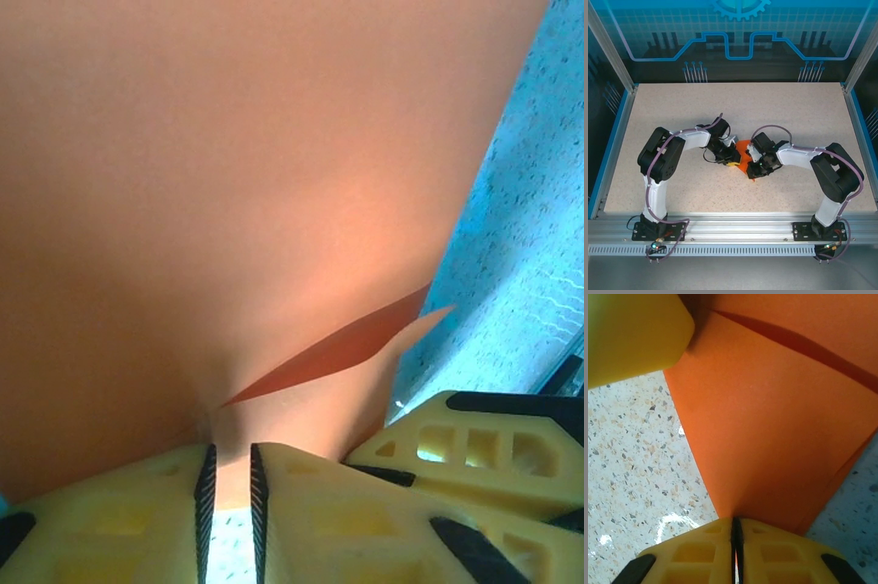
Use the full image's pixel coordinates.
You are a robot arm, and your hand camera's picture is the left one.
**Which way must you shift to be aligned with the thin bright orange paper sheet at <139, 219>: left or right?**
Left!

